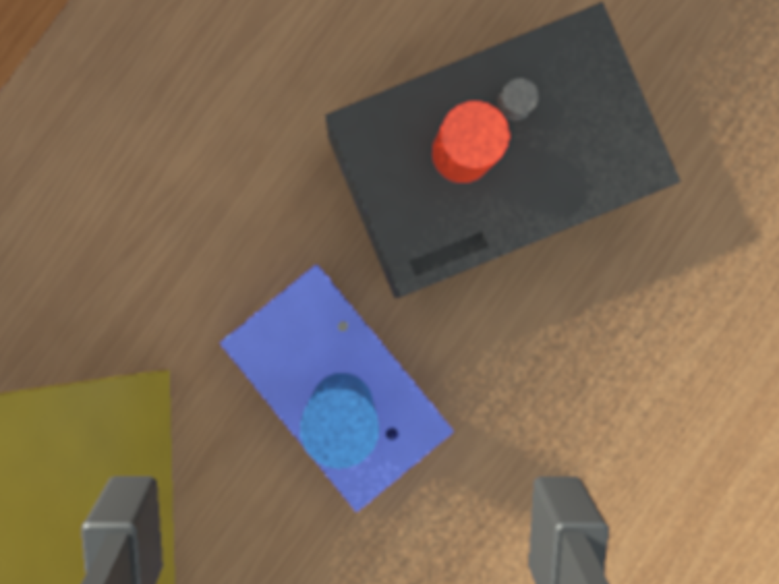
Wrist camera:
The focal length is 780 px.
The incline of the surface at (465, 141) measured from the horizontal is 0°.
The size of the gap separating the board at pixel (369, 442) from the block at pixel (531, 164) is 1.6 cm.
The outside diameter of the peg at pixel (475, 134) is 2.2 cm.
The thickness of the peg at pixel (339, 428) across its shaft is 2.6 cm.
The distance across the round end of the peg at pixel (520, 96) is 1.3 cm.
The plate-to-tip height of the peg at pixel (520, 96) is 1.0 cm.
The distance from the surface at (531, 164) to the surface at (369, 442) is 12.1 cm.
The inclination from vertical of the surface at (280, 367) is 90°.
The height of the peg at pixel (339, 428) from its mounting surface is 6.6 cm.
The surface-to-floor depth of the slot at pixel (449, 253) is 0.5 cm.
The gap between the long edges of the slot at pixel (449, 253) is 0.6 cm.
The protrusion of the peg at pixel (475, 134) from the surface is 3.1 cm.
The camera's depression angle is 87°.
